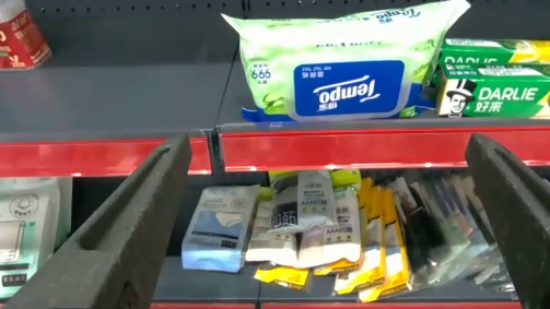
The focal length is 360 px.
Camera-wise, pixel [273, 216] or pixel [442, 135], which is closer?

Pixel [442, 135]

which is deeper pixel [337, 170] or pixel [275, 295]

Pixel [337, 170]

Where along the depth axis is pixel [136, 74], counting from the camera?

Roughly 0.472 meters

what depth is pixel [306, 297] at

Roughly 0.674 meters

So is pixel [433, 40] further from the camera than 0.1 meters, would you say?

Yes

